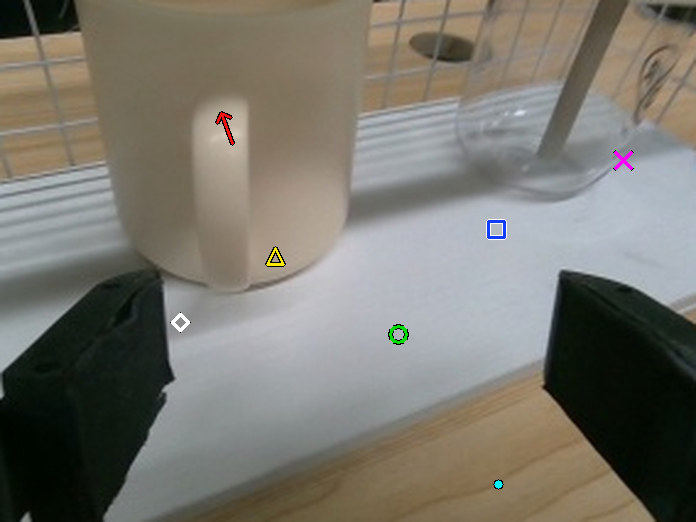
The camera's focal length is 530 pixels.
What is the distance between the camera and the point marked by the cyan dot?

Around 6.4 inches.

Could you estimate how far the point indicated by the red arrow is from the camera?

Somewhere near 4.5 inches.

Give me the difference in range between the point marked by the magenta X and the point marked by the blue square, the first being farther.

2.0 inches, approximately.

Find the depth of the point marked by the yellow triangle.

Close to 6.8 inches.

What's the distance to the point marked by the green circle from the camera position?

Close to 7.0 inches.

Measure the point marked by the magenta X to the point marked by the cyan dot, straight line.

7.1 inches

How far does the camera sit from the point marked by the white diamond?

The depth is 6.6 inches.

